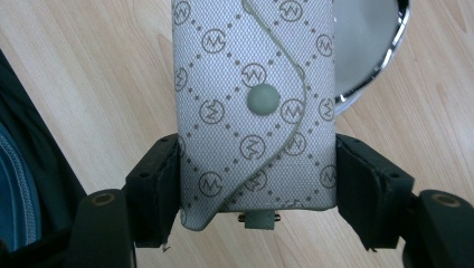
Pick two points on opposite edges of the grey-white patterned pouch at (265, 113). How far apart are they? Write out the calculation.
Actual span ~ 5.2 cm
Opposite edges: (178, 115), (333, 113)
Span in the image = sqrt((333 - 178)**2 + (115 - 113)**2) = 155 px
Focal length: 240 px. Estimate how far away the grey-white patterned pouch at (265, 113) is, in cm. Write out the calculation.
Distance from the camera = focal length * actual span / span in the image = 240 * 5.2 / 155 = 8.1 cm
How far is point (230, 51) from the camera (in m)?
0.076
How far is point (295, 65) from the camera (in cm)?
7.8
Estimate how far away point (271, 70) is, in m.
0.077
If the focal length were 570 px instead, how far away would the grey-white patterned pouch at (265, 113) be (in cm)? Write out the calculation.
Distance from the camera = focal length * actual span / span in the image = 570 * 5.2 / 155 = 19.1 cm
